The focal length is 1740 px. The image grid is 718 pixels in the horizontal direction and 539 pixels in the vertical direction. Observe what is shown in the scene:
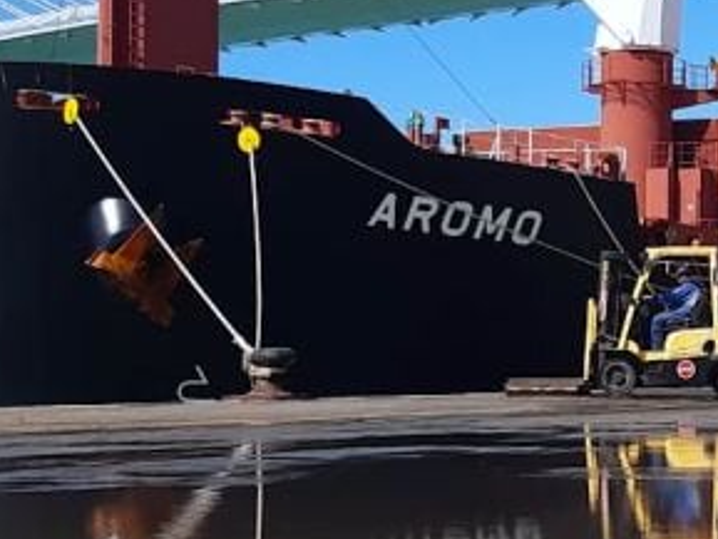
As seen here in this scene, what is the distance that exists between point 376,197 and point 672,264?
591 centimetres

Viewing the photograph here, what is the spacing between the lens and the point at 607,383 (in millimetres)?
25160

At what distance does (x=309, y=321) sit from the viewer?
81.3ft

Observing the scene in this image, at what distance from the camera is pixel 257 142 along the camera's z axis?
2332cm

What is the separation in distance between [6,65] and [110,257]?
2737 mm

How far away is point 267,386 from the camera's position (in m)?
23.3

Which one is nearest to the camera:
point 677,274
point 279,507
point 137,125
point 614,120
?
point 279,507

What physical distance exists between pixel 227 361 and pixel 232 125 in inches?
129

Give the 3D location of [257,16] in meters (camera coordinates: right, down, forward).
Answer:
(-4.04, -10.48, 74.17)

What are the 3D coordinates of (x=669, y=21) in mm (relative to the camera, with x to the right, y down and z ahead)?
(6084, -4914, 33967)

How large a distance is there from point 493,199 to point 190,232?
207 inches

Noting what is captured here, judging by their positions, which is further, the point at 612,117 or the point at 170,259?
the point at 612,117

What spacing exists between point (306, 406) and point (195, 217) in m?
3.18

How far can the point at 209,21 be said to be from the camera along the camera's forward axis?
92.5 feet

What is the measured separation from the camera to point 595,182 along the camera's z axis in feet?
95.7

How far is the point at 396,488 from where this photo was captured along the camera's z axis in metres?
11.0

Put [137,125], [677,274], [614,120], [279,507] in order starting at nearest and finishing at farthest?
1. [279,507]
2. [137,125]
3. [677,274]
4. [614,120]

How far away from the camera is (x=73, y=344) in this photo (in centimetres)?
2378

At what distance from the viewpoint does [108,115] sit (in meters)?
23.0

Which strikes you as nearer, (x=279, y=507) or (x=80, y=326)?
(x=279, y=507)

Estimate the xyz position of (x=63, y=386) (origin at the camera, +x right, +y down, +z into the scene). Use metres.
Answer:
(-3.83, 1.55, 24.26)

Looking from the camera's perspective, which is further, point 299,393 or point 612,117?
point 612,117

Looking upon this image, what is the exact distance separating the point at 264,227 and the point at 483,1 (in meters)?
48.8
